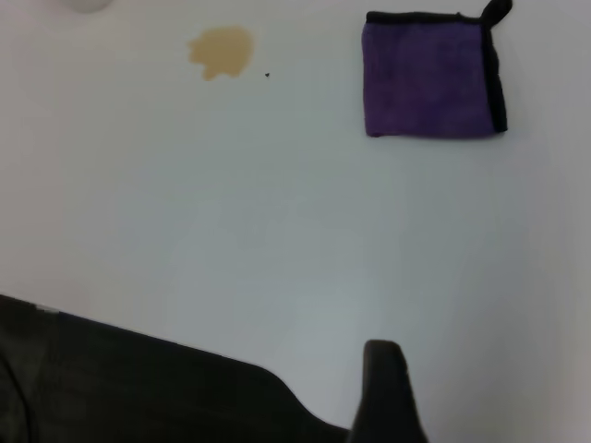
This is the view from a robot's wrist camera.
camera-to-spot at (227, 117) distance:
0.486 meters
the spot at (240, 99) depth value:
0.489 meters
the spot at (343, 149) ↔ the spot at (237, 46) distance:
0.138 meters
straight-line distance the spot at (472, 185) to the spot at (227, 117):
0.211 meters
